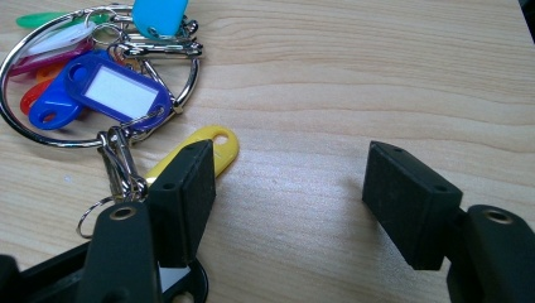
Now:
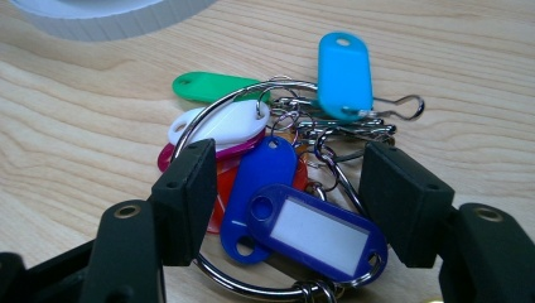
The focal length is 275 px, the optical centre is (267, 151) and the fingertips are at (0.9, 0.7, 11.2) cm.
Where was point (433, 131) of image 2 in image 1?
[223, 30]
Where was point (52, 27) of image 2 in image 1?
out of view
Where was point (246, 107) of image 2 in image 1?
[77, 26]
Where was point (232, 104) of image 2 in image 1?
[68, 27]
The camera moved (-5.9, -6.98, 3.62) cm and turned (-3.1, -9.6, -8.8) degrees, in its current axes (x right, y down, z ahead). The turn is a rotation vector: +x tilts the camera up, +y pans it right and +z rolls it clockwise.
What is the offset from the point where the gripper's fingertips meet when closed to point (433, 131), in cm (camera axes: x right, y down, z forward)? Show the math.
In image 1: (223, 30)
Lens distortion: small
Without the rotation = (223, 30) rotated by (3.1, 9.6, 8.8) degrees = (289, 11)
Parallax in x = 289 − 433 = -144 px
Pixels from centre = 289 − 267 = 22 px
Depth = (focal length × move right − pixels from centre × move ahead) ÷ parallax = (275 × (-5.9) − 22 × 3.62) ÷ (-144) = (-1622.5 − 79.64) ÷ (-144) = -1702.14 ÷ (-144) = 11.8 cm
Right of the camera = (x − centre x) × depth ÷ focal length = (433 − 267) × 11.8 ÷ 275 = 7.1 cm
Down from the camera = (y − centre y) × depth ÷ focal length = (131 − 151) × 11.8 ÷ 275 = -0.9 cm
Offset = (right, down, depth) − fingertips = (7.1, -0.9, 11.8) − (0.9, 0.7, 11.2) = (6.2, -1.6, 0.6) cm
Would the fingertips close on that exact spot? no
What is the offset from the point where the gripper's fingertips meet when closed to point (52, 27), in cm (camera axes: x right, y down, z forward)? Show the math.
In image 1: out of view, so can't triangulate
Depth ≈ 15.8 cm
Right of the camera ≈ -12.5 cm
Down from the camera ≈ -7.2 cm
Offset = (right, down, depth) − fingertips = (-12.5, -7.2, 15.8) − (0.9, 0.7, 11.2) = (-13.4, -7.9, 4.6) cm
Would the fingertips close on that exact spot? no
